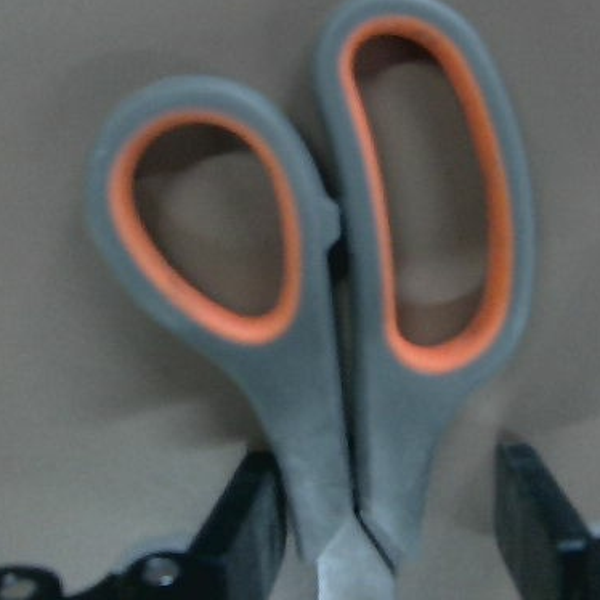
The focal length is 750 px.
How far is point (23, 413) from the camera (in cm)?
14.3
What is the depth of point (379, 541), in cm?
14.6
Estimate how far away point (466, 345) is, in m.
0.141
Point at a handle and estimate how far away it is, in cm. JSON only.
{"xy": [409, 384], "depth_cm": 14.1}
